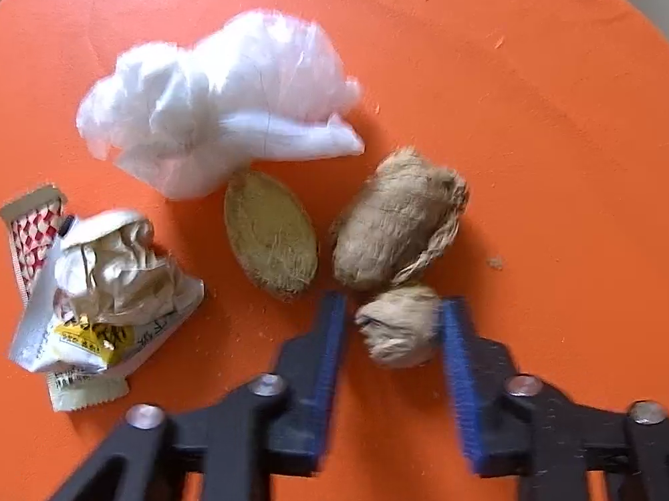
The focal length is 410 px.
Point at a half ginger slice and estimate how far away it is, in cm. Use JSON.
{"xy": [271, 245], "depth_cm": 13.9}
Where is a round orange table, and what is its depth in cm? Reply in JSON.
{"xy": [557, 108], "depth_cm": 18.1}
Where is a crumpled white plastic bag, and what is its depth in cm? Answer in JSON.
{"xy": [216, 115], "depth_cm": 12.2}
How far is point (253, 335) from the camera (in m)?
0.148
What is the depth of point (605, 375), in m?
0.158
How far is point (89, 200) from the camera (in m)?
0.150
